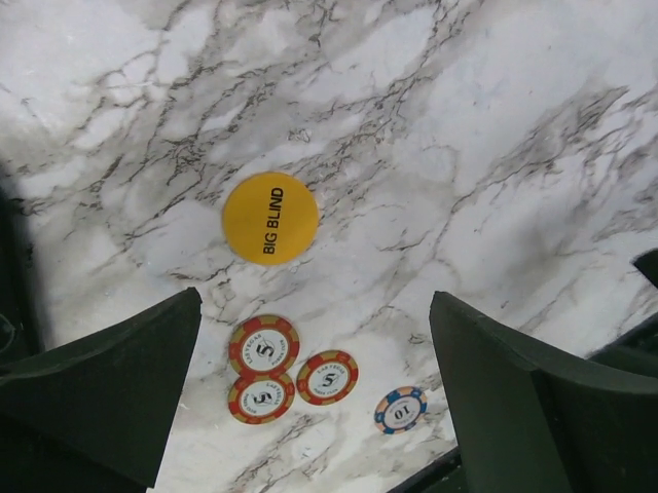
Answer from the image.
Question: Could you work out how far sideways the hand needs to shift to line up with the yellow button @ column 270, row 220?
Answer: 2.4 cm to the left

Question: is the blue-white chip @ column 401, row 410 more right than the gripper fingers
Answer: Yes

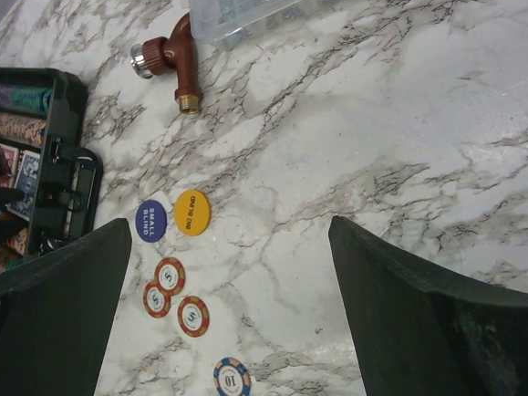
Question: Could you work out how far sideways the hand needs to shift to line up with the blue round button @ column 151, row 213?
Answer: 9.6 cm to the left

